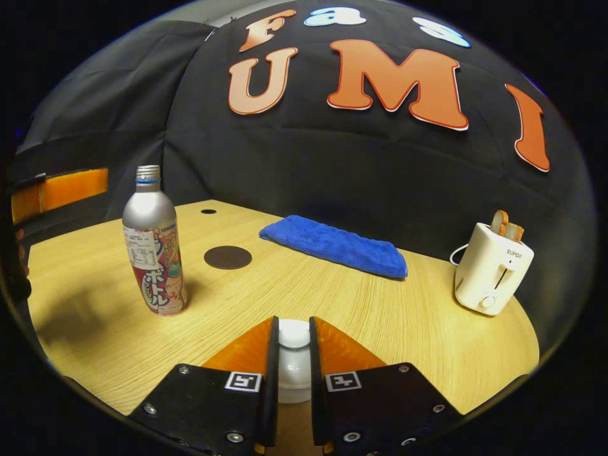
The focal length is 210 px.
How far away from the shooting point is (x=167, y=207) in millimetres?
179

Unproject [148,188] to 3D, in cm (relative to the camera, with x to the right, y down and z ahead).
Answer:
(-16.1, -4.9, 16.2)

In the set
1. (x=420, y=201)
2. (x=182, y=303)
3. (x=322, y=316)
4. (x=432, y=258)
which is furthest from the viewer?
(x=432, y=258)

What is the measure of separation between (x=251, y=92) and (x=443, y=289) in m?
0.86

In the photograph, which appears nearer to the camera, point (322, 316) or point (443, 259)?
point (322, 316)

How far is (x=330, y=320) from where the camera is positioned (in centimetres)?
24.8

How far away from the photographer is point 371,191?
1.633 ft

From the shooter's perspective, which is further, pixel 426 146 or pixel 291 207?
pixel 291 207

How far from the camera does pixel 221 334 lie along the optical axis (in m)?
0.19

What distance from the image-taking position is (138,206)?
6.02 inches

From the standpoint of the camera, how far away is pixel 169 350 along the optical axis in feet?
0.47

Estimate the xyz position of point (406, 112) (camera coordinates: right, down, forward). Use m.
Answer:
(0.256, -0.320, 0.371)

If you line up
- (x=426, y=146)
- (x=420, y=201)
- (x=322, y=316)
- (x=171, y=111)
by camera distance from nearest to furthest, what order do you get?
(x=322, y=316), (x=426, y=146), (x=420, y=201), (x=171, y=111)

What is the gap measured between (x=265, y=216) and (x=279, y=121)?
0.35 meters

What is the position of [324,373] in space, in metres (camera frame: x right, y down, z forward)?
(0.011, 0.078, 0.072)

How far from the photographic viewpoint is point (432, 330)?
0.22 meters

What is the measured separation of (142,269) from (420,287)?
0.46 metres

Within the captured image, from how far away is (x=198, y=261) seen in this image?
1.130 ft

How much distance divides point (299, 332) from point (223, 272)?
9.82 inches

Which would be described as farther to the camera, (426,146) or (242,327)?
(426,146)

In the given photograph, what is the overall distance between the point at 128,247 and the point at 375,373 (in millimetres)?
246

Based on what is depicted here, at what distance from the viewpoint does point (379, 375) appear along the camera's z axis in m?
0.06

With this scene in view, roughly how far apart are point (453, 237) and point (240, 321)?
1.740 ft
